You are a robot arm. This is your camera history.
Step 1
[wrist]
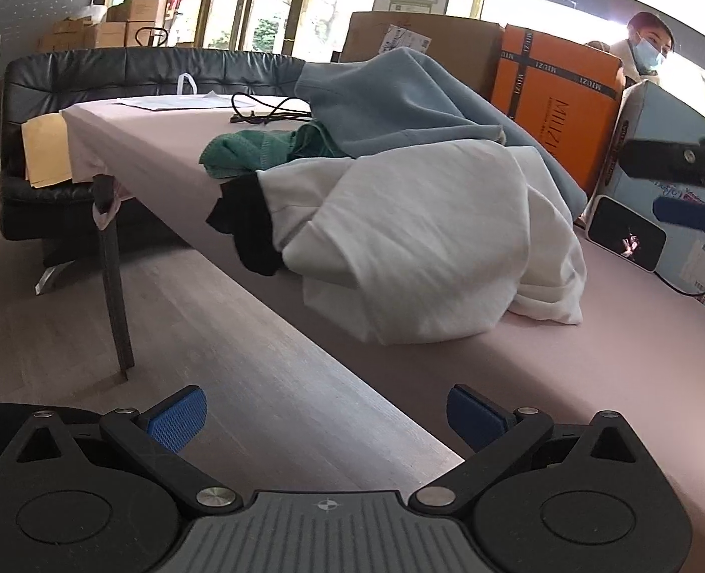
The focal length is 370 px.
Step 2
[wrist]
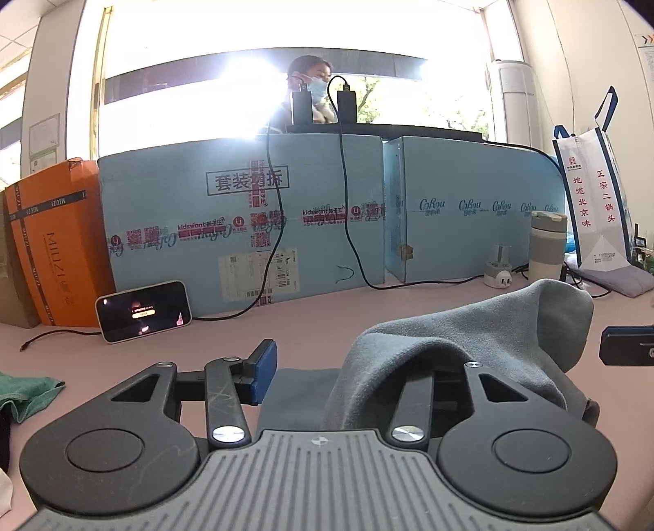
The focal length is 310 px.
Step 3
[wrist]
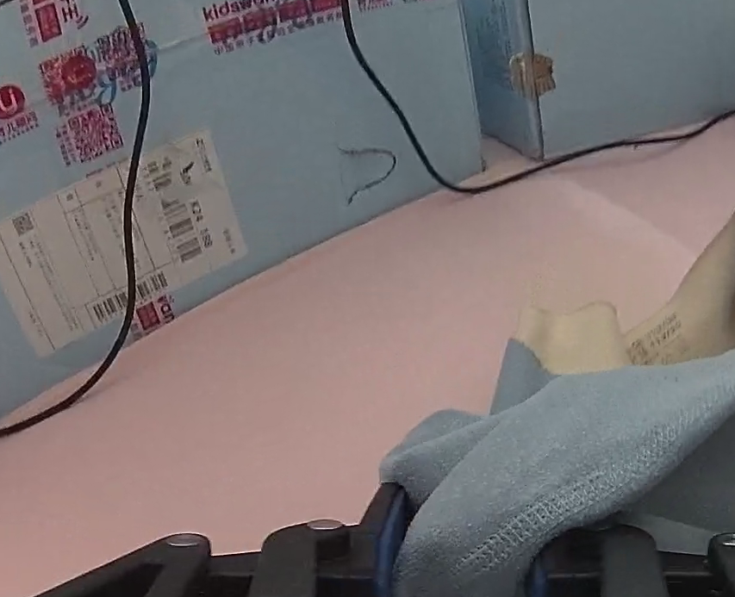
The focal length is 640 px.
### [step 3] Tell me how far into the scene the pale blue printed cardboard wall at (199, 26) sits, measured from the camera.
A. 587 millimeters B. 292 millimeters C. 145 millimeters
B.

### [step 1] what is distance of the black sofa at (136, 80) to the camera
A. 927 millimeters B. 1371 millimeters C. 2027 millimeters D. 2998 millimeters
B.

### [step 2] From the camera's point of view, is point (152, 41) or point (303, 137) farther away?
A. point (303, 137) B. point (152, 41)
B.

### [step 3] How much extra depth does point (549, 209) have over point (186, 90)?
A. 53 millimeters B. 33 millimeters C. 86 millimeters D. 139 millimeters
A.

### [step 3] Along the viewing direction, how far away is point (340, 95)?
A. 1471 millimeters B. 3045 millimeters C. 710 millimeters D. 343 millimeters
D.

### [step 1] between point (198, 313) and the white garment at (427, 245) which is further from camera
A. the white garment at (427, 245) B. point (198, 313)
B.

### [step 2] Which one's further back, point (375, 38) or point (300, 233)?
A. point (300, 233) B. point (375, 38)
B.

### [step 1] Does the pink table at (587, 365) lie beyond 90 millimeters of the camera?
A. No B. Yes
B.

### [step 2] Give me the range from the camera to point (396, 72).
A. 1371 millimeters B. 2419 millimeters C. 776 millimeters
B.

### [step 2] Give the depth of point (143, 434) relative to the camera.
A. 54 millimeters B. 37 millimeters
A.

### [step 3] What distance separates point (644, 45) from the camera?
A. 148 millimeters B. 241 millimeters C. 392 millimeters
C.

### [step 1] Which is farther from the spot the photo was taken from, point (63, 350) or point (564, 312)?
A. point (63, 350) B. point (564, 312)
A.

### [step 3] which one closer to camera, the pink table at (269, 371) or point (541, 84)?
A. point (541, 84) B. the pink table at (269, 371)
B.

